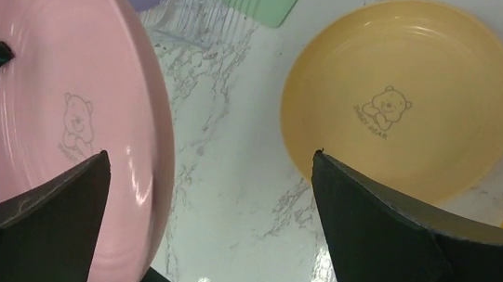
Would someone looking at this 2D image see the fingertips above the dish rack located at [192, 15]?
no

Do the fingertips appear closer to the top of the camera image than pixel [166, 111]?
no

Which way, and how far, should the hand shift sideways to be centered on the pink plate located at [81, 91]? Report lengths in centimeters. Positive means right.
-7.6

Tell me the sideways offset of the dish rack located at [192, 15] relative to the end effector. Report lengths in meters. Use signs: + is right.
-0.029

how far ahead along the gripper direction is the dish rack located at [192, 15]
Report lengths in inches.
15.6

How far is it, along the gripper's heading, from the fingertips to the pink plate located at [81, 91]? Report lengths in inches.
2.6

